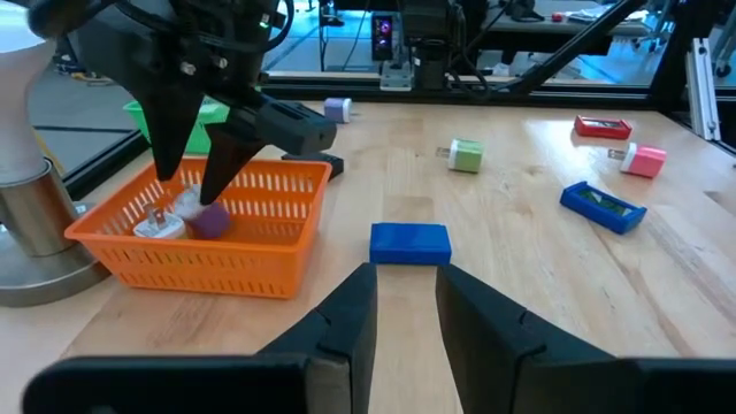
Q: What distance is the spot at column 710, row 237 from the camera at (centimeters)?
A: The depth is 32.1 cm.
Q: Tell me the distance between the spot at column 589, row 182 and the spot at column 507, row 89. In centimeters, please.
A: That's roughly 25.6 cm.
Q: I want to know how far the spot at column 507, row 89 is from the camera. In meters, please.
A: That's 0.594 m.
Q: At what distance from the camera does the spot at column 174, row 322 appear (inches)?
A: It's 9.6 in away.
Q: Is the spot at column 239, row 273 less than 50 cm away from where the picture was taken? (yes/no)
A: Yes.
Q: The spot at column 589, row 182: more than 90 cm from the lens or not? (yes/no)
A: No.
